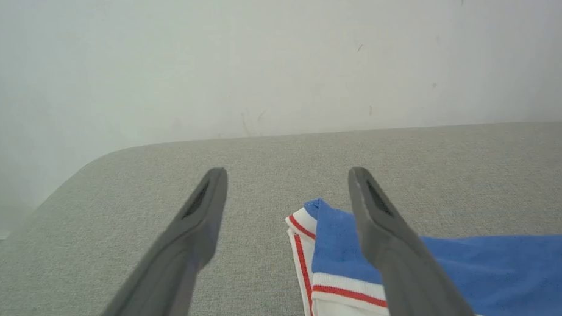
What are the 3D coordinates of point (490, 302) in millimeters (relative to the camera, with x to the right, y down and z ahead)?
(151, 105, 203)

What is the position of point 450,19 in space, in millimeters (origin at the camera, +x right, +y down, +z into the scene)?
(310, -255, 519)

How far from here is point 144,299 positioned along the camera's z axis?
6.3 cm

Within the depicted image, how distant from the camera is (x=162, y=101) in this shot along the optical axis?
625 millimetres

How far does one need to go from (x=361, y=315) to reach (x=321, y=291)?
0.032 meters

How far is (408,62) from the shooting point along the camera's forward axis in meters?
0.562

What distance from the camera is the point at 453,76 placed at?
570 millimetres

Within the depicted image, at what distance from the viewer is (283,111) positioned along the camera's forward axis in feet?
2.051

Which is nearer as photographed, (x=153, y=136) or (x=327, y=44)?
(x=327, y=44)

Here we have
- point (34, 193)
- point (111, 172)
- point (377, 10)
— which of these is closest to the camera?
point (111, 172)

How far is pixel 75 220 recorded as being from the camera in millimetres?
366

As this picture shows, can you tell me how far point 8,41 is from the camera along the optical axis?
574 mm

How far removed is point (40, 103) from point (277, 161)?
0.556m

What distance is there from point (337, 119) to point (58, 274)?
0.512 meters

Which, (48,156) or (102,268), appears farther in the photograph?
(48,156)

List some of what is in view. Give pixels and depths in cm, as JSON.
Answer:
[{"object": "garment", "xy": [520, 274], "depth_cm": 21.9}]

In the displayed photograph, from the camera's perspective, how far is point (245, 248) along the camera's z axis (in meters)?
0.281

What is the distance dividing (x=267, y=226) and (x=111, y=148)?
53.8 cm
